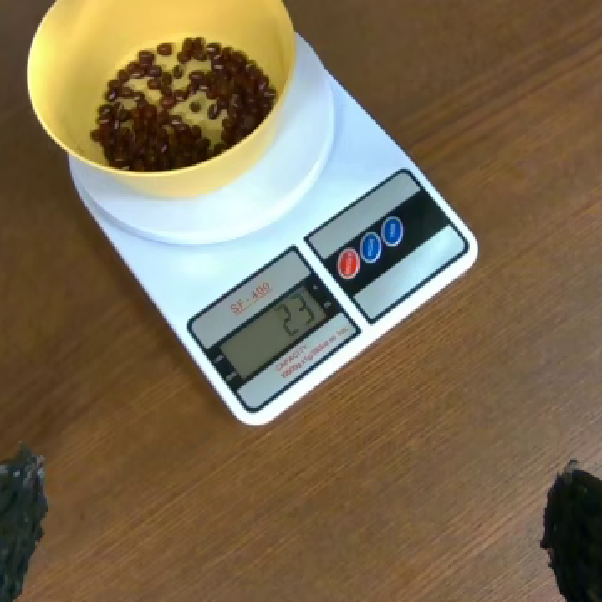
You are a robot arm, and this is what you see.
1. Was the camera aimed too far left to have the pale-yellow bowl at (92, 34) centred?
no
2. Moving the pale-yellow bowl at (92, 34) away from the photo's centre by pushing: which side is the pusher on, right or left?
right
